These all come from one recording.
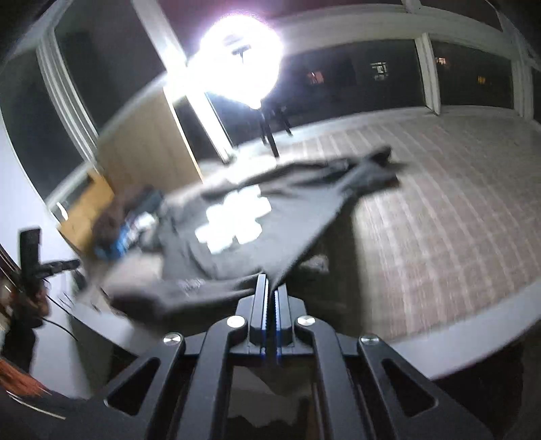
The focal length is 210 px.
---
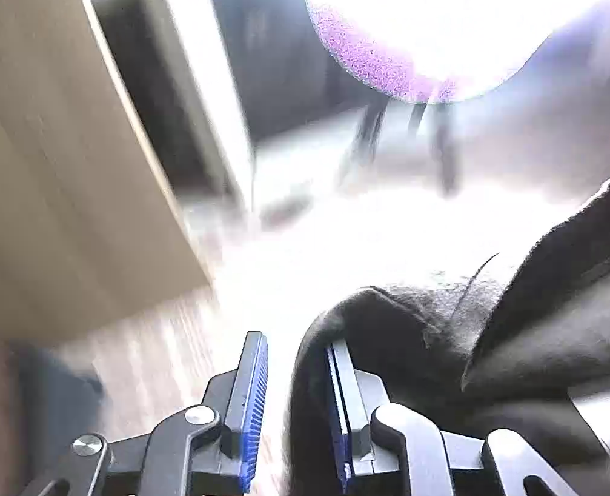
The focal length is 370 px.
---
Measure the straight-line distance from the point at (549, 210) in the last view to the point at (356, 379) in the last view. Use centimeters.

Estimated: 54.8 centimetres.

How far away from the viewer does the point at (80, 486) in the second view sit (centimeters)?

Looks like 4.9 centimetres.

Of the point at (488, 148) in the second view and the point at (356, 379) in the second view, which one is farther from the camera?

The point at (488, 148) in the second view is the more distant one.

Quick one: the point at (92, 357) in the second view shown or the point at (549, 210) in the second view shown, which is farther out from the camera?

The point at (549, 210) in the second view shown is farther.

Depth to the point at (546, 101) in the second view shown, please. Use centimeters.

65.0 centimetres or so.

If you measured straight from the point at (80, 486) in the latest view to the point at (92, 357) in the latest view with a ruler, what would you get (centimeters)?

It's about 45.1 centimetres.

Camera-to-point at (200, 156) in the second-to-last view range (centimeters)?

Looks like 83.0 centimetres.

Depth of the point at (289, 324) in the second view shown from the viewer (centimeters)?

Around 44.4 centimetres.

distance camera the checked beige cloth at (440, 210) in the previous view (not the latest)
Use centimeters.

Maybe 28.4 centimetres.

